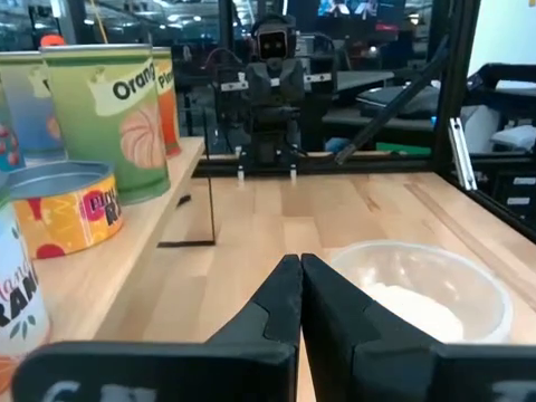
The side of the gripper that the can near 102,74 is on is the left.
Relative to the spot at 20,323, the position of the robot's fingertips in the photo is higher.
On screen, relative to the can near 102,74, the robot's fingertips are lower.
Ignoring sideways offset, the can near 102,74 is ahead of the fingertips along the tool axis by 12.5 cm.
